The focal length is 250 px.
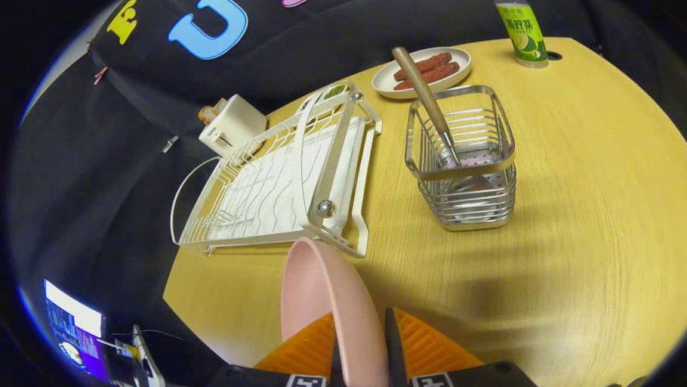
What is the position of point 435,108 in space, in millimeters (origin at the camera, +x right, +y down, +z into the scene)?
(77, -86, 192)

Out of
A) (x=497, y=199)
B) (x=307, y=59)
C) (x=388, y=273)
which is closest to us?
(x=497, y=199)

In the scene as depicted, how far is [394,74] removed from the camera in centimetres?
43.6

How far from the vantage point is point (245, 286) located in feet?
1.15

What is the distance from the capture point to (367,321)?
0.10m

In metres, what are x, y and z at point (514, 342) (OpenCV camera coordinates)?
(0.128, 0.129, 0.120)

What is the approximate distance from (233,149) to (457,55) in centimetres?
58.9

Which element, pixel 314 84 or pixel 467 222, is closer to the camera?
pixel 467 222

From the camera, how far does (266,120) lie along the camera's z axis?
2.377 ft

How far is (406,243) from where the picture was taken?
0.23 meters

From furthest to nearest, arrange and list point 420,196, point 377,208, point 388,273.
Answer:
point 377,208, point 420,196, point 388,273

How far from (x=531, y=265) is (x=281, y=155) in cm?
49.4

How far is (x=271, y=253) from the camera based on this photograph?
0.35 meters

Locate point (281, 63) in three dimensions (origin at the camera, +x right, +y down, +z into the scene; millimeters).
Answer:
(-201, -466, 653)

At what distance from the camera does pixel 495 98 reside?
0.508ft

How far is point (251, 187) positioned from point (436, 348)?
0.51 metres

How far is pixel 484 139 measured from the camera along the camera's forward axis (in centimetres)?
23.8

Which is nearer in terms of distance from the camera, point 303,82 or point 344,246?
point 344,246

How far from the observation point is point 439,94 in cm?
18.5

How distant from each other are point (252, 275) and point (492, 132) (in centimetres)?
40.4

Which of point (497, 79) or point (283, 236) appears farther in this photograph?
point (497, 79)

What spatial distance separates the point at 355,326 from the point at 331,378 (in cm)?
3.0

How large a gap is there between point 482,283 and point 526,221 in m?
0.08
